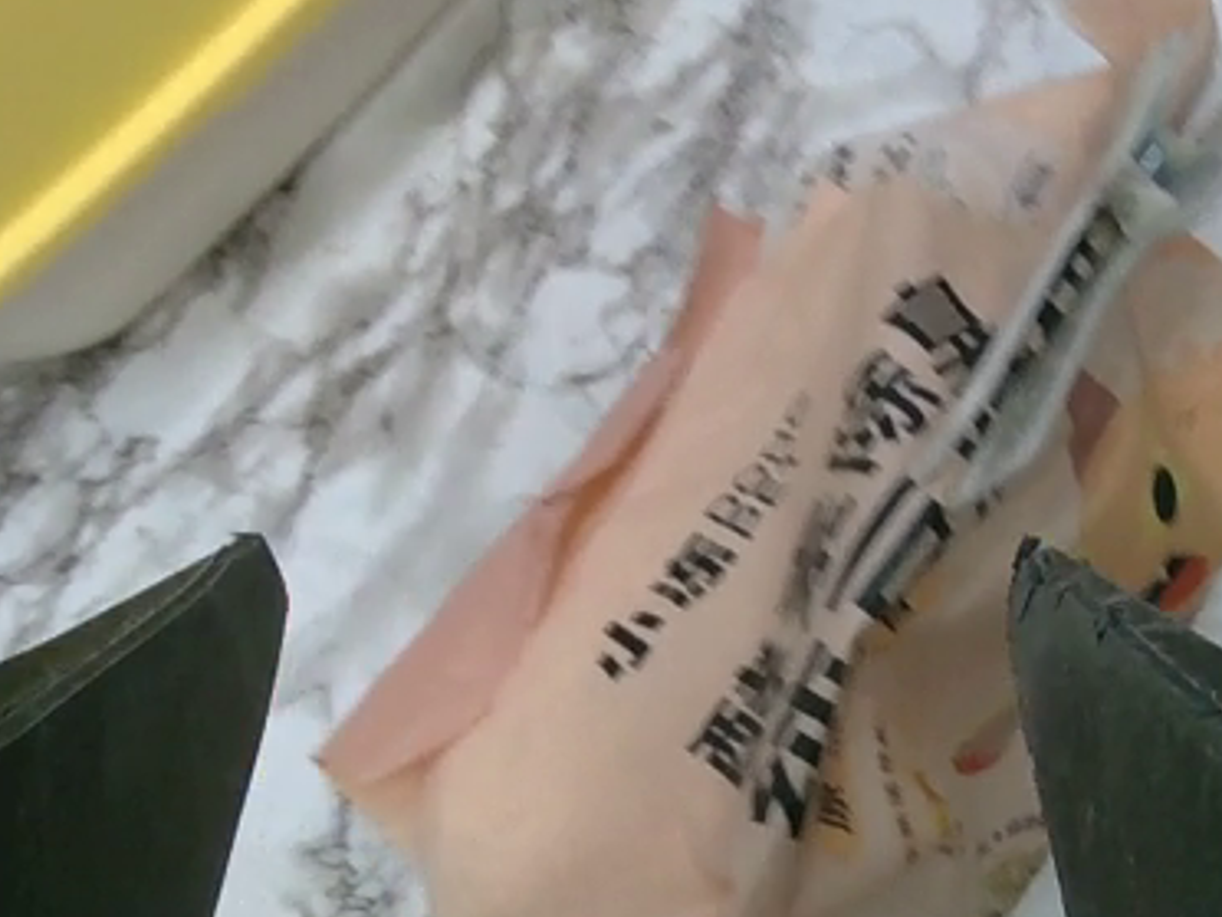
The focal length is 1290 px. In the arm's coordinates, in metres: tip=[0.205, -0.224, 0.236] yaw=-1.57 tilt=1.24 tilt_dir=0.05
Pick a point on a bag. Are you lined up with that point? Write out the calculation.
Bag: at (698, 764)
Where the gripper would land, going straight down: (723, 683)
Gap right in the image ≈ -0.004 m
Gap up in the image ≈ -0.013 m
Image right, in the arm's axes = (cos(yaw), sin(yaw)) = (cos(-1.57), sin(-1.57)) = (0.001, -1.000)
Image up, in the arm's axes = (-sin(yaw), cos(yaw)) = (1.000, 0.001)
Move = gap right × image right + gap up × image up = -0.004 × (0.001, -1.000) + (-0.013) × (1.000, 0.001) = (-0.013, 0.004) m
Goal = tip + move = (0.205, -0.224) + (-0.013, 0.004) = (0.192, -0.220) m
Distance to move = √((-0.013)² + 0.004²) = 0.014 m
Lined up (within 0.02 m)? 0.014 < 0.02, so yes
